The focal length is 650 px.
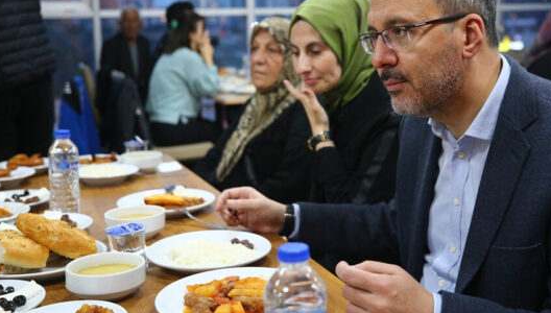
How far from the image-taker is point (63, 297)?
1.31 metres

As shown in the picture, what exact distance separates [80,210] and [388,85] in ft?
3.62

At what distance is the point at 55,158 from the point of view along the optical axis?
6.69 feet

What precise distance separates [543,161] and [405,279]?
383 mm

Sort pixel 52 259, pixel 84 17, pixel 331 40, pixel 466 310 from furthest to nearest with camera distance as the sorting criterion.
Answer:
pixel 84 17 → pixel 331 40 → pixel 52 259 → pixel 466 310

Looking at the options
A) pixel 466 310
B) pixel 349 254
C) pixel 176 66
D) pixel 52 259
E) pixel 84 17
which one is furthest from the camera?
pixel 84 17

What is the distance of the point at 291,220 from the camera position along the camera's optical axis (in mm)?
1726

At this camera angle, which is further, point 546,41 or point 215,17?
point 215,17

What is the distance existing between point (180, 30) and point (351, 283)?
4.60 meters

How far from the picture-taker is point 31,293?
4.11 ft

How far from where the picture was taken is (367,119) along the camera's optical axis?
2.23 meters

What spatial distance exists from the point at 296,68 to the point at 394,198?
868mm

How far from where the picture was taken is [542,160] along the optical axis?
1247 millimetres

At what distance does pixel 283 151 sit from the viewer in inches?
108

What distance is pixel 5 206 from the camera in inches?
78.5

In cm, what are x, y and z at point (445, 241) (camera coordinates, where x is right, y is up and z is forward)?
(39, -20, 150)

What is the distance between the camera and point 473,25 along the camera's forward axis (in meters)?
1.33

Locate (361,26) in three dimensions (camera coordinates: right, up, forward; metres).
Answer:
(0.33, 0.49, 2.46)

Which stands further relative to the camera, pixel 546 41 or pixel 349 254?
pixel 546 41

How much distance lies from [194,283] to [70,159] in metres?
0.89

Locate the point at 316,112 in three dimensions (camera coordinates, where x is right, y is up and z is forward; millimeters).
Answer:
(148, 159, 2330)

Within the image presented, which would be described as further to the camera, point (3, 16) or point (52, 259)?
point (3, 16)

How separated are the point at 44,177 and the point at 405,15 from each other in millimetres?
1708
